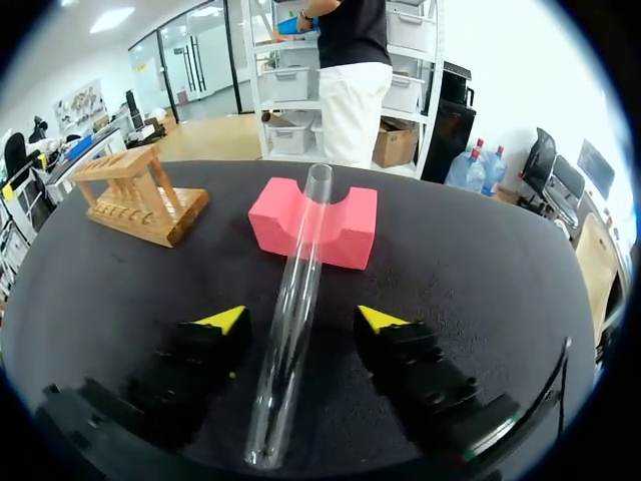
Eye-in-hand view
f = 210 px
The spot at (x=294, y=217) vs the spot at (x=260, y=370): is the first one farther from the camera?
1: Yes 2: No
1
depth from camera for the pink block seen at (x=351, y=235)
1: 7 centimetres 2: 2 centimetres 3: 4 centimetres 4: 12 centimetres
4
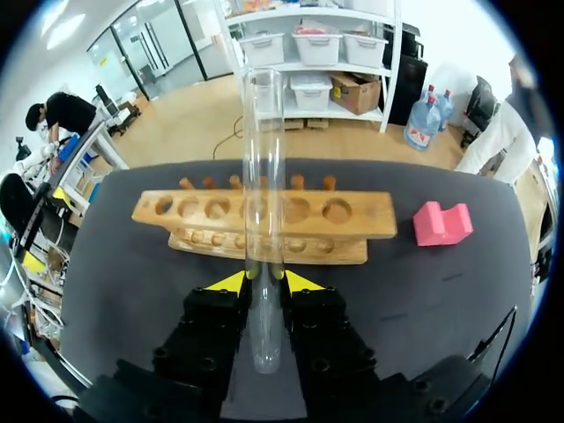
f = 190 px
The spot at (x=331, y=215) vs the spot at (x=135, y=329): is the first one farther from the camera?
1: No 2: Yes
1
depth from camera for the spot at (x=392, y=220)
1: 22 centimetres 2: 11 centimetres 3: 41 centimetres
2
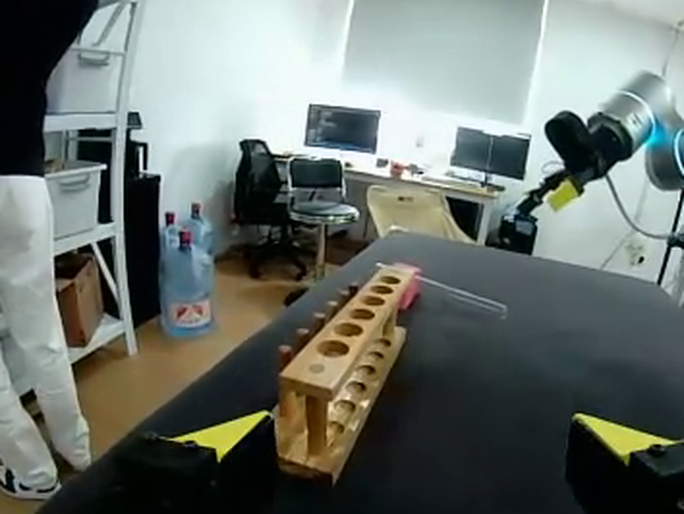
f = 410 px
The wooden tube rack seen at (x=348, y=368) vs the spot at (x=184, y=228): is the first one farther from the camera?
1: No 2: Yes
1
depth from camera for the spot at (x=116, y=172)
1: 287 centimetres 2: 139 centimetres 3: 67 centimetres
2
